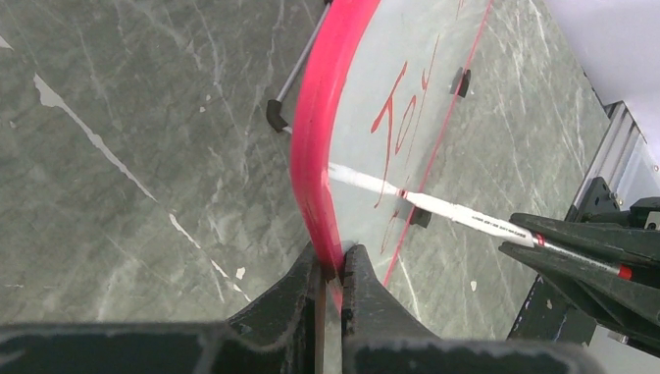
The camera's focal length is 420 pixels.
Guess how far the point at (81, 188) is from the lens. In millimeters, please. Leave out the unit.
261
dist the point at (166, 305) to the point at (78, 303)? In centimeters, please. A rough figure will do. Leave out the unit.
5
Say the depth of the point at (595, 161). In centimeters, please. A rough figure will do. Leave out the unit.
60
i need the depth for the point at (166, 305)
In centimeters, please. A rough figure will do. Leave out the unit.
27
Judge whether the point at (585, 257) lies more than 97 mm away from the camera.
Yes
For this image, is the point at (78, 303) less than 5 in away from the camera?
No
